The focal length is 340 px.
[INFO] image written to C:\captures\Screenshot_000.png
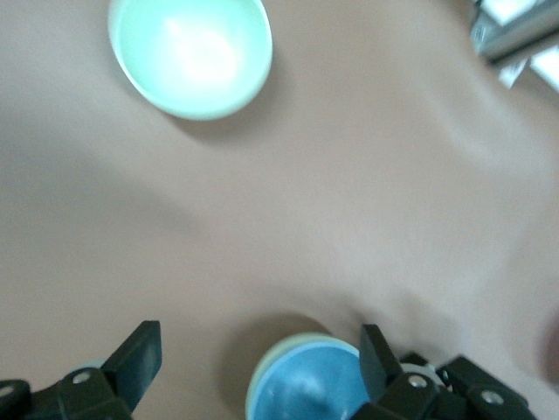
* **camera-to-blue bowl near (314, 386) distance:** 36.6 centimetres
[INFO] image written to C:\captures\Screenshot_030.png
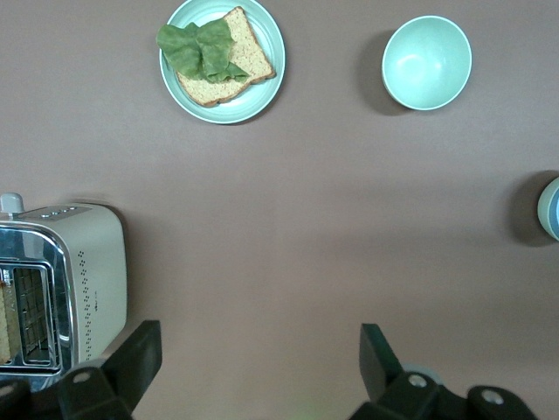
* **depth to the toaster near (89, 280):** 48.6 centimetres
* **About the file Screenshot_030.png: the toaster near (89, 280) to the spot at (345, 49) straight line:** 53.5 centimetres
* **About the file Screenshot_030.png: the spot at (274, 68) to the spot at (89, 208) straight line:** 38.4 centimetres
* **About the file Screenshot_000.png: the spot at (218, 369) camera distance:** 36.8 centimetres
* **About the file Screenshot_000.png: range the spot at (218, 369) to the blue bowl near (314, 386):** 10.7 centimetres
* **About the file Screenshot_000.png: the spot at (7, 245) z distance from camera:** 32.8 centimetres
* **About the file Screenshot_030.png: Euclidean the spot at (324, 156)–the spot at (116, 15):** 41.2 centimetres
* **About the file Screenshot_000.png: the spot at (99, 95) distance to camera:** 33.4 centimetres
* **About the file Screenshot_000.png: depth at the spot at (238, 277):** 36.7 centimetres
